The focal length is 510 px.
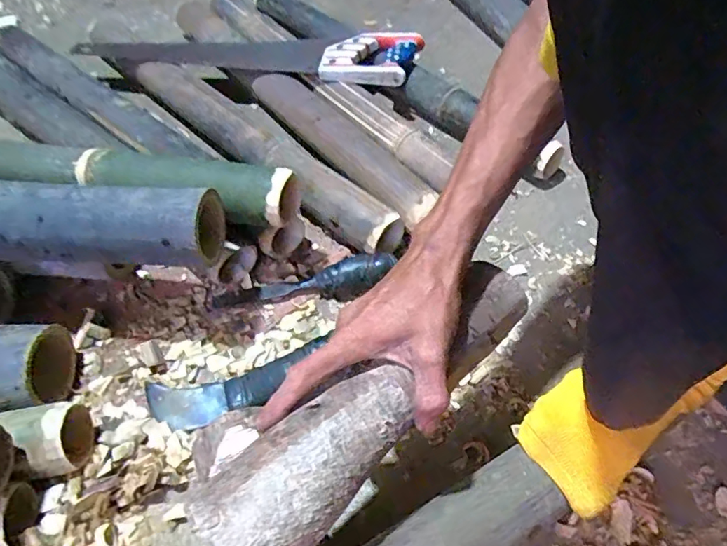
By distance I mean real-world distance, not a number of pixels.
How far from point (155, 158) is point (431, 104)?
0.377 metres

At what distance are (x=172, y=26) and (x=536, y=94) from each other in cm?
87.0

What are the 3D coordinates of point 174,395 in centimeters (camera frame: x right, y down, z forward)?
(-17.3, 11.3, 49.3)

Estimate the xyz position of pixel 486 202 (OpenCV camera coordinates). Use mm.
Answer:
(83, -47, 337)

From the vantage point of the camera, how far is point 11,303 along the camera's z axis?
52.5 centimetres

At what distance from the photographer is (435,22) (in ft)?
2.943

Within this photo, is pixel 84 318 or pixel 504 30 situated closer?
pixel 84 318

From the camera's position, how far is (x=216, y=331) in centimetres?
53.8

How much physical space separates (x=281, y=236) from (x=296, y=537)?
351 mm

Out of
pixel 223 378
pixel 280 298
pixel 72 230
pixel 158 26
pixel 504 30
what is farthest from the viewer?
pixel 158 26

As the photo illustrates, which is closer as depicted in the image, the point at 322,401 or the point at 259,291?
the point at 322,401

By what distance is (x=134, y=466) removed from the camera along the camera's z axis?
44.6 centimetres

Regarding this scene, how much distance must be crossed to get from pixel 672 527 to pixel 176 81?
78.2 cm

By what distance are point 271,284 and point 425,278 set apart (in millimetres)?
285

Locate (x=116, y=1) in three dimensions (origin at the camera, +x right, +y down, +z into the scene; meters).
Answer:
(-0.475, -0.528, 1.021)

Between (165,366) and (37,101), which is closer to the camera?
(165,366)

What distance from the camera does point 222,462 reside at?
0.395 metres

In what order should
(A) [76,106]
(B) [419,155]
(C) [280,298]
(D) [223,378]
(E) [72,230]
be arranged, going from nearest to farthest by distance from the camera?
(E) [72,230] → (D) [223,378] → (C) [280,298] → (B) [419,155] → (A) [76,106]

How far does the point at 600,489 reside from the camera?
1.184ft

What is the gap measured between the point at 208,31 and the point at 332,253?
46.4cm

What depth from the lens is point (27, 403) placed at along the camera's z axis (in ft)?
1.472

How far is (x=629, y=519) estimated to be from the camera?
0.421 meters

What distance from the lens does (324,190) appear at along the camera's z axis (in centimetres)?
59.4
